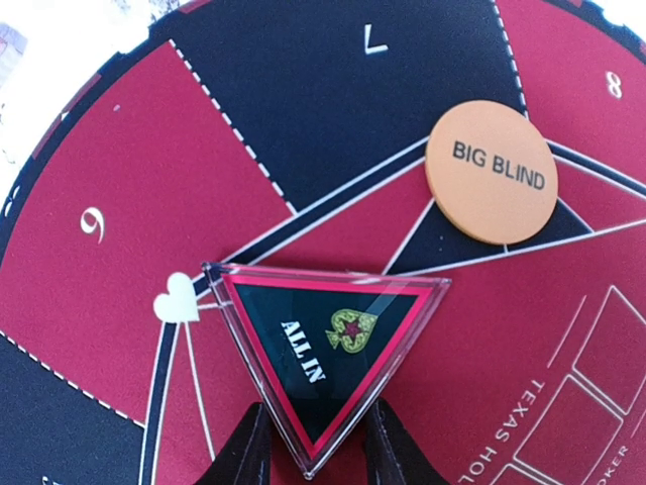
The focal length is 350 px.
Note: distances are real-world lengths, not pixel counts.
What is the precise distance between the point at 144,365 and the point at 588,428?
161mm

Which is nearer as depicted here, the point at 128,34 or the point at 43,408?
the point at 43,408

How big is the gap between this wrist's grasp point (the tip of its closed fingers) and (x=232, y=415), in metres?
0.026

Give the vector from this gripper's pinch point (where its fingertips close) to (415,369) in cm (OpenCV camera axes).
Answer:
(2.9, -1.3, 0.2)

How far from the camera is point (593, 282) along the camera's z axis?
9.7 centimetres

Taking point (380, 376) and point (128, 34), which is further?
point (128, 34)

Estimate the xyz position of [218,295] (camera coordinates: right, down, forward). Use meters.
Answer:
(-0.028, 0.016, 0.100)

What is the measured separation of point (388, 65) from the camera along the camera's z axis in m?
0.109

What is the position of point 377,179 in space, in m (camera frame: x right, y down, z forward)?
(0.019, -0.018, 0.104)

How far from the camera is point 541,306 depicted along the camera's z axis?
0.097 m

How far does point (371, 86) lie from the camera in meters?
0.108

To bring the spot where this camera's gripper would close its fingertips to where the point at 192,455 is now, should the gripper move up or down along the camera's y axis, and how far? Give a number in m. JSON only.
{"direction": "down", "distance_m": 0.018}

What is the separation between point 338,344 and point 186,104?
0.093m

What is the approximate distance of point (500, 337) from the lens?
96 mm

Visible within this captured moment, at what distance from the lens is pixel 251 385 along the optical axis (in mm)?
97

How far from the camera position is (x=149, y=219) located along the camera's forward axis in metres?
0.105

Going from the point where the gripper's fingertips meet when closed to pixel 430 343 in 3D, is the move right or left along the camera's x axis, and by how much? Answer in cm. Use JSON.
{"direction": "right", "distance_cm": 3.3}

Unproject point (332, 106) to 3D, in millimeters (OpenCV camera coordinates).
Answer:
(6, -43, 108)

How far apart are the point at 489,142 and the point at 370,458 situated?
4.09 inches

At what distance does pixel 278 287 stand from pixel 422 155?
60mm

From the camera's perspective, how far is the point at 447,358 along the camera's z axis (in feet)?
0.315

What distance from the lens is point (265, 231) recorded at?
0.103m

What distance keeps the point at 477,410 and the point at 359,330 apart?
0.049 metres

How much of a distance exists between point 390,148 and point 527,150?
4.9 cm
